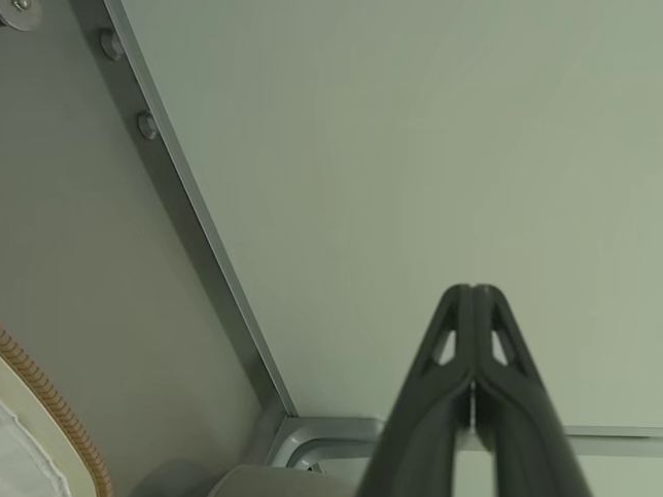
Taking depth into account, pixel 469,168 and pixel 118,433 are 54.1 centimeters apart.
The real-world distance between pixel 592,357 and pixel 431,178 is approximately 36.5 centimeters.
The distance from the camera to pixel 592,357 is 67.3 centimeters.
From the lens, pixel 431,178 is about 60.4 centimeters away.
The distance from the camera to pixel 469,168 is 58.2 centimeters.
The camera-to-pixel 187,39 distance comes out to 61.0 centimeters.
